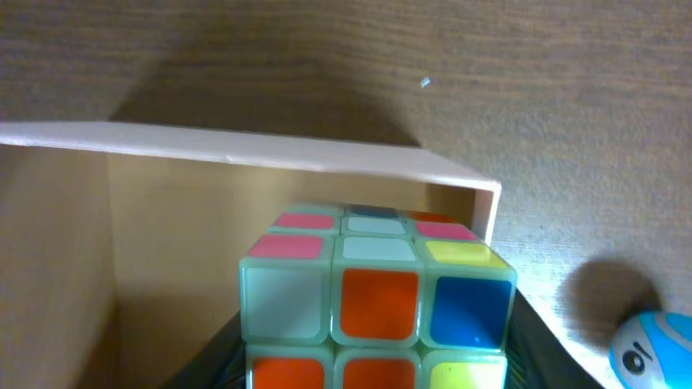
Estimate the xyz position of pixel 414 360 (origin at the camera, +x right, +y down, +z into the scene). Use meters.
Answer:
(0.016, 0.037, 0.077)

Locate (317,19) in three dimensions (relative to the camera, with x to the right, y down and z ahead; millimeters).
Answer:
(-14, -94, 190)

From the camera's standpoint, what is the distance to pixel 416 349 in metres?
0.077

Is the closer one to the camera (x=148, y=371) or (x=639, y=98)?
(x=639, y=98)

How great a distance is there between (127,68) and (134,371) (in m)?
0.197

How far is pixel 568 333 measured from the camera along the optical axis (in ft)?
0.764

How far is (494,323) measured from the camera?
7.7 cm

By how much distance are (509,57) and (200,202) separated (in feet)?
0.648

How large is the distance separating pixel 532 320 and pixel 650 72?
20.4 centimetres

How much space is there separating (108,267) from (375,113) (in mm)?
188

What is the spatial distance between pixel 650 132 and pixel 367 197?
0.171 meters

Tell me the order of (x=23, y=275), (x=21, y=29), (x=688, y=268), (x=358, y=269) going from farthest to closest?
(x=688, y=268) → (x=21, y=29) → (x=23, y=275) → (x=358, y=269)

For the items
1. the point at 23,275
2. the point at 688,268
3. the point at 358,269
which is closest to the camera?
the point at 358,269

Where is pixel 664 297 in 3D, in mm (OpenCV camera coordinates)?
(210, 68, 228)

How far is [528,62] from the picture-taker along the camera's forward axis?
0.195 m

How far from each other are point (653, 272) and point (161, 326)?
322mm

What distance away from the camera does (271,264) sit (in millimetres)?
74

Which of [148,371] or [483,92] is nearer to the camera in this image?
[483,92]

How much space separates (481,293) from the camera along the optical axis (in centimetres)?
7.6

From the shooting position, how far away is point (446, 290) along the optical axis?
0.076 meters

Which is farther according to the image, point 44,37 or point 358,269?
point 44,37

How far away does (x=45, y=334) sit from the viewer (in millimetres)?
177

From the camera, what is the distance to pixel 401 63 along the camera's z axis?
19.5 centimetres
